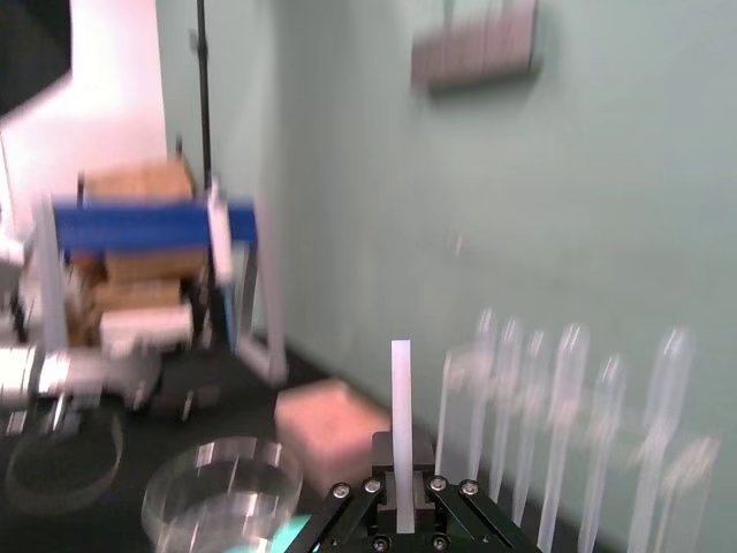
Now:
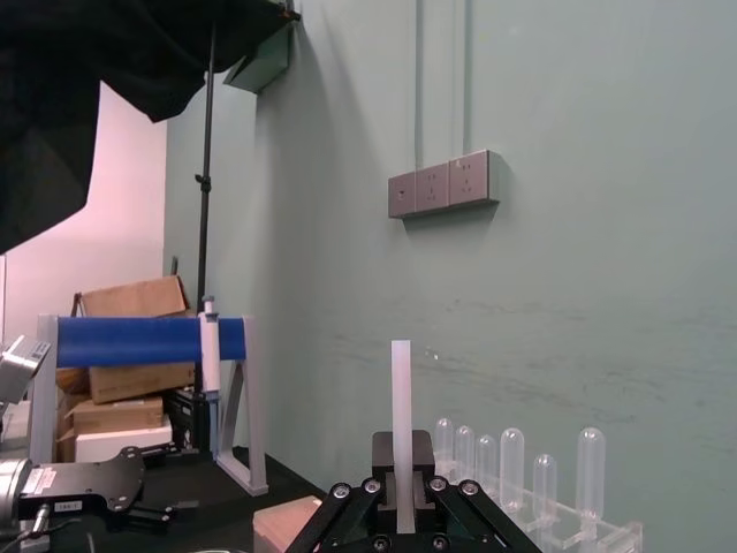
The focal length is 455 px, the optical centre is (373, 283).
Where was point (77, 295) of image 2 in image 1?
[81, 177]
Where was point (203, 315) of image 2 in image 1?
[210, 204]
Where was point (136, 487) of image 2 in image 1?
[155, 380]
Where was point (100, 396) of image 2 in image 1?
[119, 276]
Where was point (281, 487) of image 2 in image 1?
[302, 368]
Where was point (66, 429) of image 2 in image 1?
[89, 308]
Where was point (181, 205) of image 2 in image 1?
[179, 77]
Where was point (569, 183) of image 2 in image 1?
[634, 40]
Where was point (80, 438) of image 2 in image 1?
[104, 319]
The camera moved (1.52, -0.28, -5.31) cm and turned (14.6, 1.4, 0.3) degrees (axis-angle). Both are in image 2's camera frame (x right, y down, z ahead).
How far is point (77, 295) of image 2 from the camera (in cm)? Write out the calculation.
Match in image 1: (81, 177)
Lens distortion: small
With the camera's turn undone = (81, 177) rotated by (-14.6, -1.4, -0.3) degrees = (73, 296)
Disparity in x = 73 − 77 = -4 px, too small to triangulate
Depth by eye ≈ 172.8 cm
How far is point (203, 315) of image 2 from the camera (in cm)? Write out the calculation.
Match in image 1: (210, 204)
Lens distortion: small
With the camera's turn undone = (210, 204) rotated by (-14.6, -1.4, -0.3) degrees = (199, 322)
Disparity in y = 322 − 315 = 7 px, too small to triangulate
Depth by eye ≈ 68.3 cm
